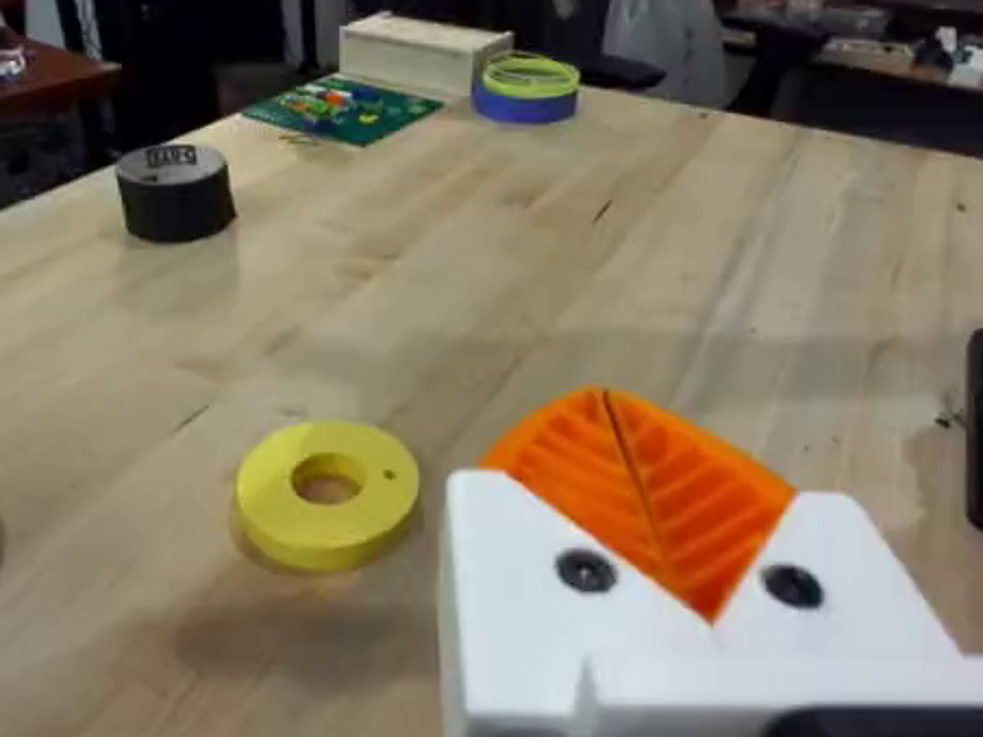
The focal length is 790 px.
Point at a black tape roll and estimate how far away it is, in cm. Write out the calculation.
Location: (172, 177)
Endpoints: (122, 203), (227, 183)
Size in the image = √((227 - 122)² + (203 - 183)²) = 107 px
Real size ≈ 8.0 cm
Depth = focal length · real size / size in the image = 790 · 8.0 / 107 = 59.1 cm
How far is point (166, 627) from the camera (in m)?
0.334
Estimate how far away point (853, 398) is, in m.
0.475
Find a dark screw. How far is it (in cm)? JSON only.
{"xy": [583, 570], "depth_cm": 11.8}
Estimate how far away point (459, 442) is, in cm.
43.4
